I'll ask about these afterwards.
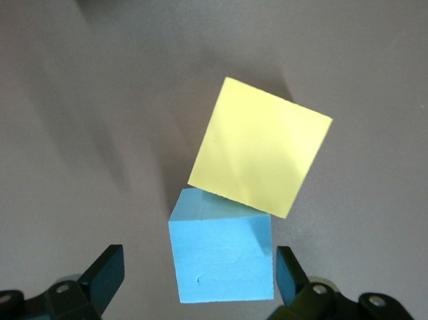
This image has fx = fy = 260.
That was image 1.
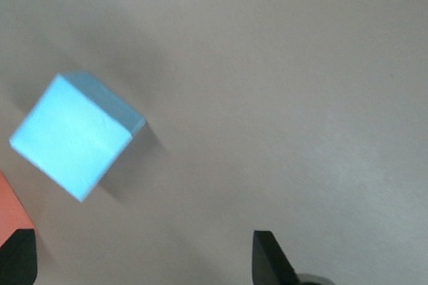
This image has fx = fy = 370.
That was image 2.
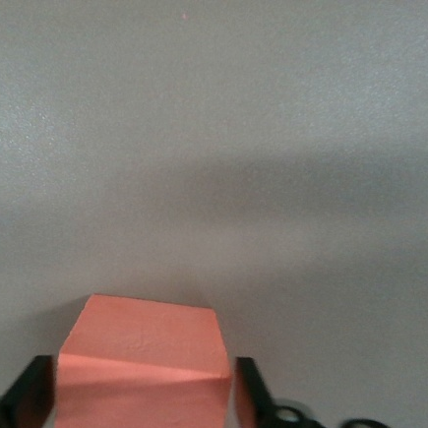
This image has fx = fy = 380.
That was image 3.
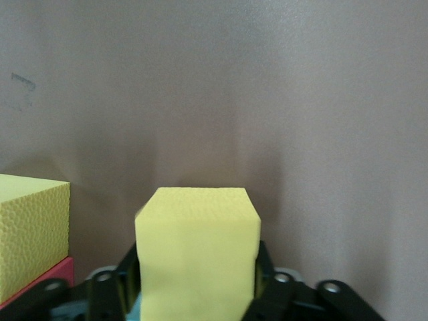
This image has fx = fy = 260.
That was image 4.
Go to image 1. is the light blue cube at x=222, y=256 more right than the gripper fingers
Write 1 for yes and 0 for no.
1
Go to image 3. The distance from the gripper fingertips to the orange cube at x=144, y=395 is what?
Approx. 3 centimetres.
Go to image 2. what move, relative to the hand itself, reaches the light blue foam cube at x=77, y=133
Left by 5 centimetres, up by 4 centimetres and forward by 8 centimetres.
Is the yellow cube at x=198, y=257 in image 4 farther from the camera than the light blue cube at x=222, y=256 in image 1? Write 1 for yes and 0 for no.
0
